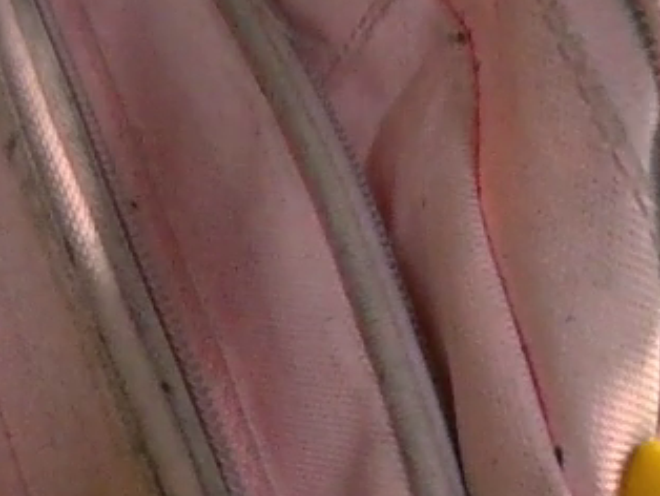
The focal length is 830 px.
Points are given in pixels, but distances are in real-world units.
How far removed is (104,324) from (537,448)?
0.051 metres

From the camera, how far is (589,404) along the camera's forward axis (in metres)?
0.091

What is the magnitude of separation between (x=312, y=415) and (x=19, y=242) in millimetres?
42

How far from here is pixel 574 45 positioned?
0.296 feet

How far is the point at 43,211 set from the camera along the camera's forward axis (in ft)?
0.333

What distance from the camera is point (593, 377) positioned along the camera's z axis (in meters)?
0.091

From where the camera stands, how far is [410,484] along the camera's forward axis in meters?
0.095

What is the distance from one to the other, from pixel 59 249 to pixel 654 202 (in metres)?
0.068

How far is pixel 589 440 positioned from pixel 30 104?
7.8 cm

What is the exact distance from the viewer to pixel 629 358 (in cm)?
9.1

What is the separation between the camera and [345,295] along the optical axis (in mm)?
99

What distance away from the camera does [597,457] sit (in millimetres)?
92

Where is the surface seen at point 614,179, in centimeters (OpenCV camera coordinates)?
(3.0, -0.7, 8.9)

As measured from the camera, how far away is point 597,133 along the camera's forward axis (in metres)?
0.089

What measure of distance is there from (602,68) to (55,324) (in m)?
0.069

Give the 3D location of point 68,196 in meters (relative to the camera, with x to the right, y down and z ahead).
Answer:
(-0.033, -0.006, 0.102)

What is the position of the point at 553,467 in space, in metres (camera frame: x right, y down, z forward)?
(0.024, 0.023, 0.092)
